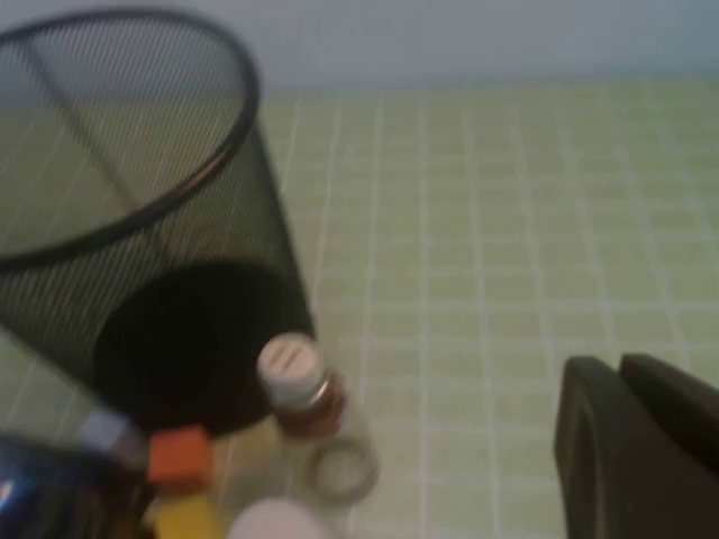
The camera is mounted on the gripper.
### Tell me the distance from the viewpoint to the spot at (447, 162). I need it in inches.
24.9 inches

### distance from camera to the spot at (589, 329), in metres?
0.507 metres

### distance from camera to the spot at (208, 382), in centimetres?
41.3 centimetres

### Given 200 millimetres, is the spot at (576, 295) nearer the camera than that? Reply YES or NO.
NO

